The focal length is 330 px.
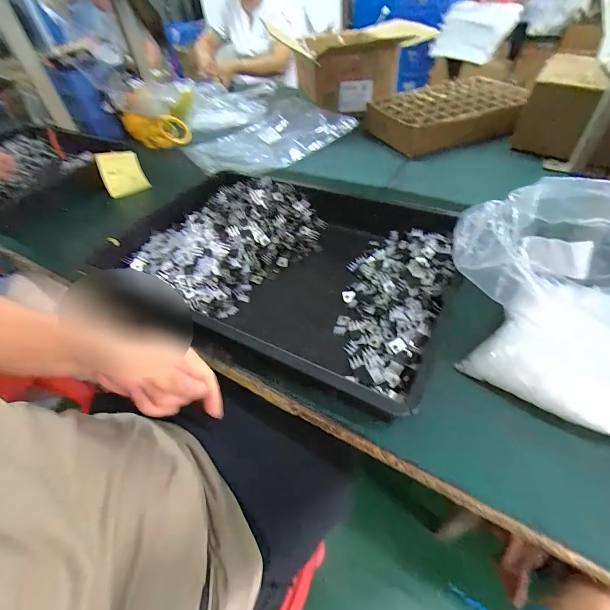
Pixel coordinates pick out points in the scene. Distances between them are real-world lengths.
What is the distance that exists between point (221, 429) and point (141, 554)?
21.4cm

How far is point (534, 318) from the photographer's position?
36.4 cm

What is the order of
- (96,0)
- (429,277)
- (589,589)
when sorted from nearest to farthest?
(589,589), (429,277), (96,0)

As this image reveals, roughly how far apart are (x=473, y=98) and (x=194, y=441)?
1.112 meters

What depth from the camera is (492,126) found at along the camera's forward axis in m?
0.875

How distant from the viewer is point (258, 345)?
38.6cm

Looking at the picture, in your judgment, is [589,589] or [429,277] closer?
[589,589]

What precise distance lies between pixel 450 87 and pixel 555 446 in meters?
1.038

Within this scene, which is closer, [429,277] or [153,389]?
[153,389]

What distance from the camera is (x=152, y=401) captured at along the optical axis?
0.350m

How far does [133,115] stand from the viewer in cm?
111.1

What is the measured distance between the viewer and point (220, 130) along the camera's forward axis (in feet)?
3.782

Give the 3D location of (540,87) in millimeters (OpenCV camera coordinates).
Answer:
(539, -497, 758)

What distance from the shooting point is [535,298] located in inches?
14.59

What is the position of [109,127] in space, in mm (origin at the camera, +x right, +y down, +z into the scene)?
(-652, -590, 1122)

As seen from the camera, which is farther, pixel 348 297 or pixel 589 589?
pixel 348 297

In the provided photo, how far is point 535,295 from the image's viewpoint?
0.371m

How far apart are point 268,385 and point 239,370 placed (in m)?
0.047

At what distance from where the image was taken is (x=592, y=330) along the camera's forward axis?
1.057ft

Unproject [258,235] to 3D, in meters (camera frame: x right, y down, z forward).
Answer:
(-0.081, -0.122, 0.585)

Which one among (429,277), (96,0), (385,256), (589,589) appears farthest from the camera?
(96,0)

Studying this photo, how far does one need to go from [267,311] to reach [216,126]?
0.925m

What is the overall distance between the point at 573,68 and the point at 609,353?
0.773m
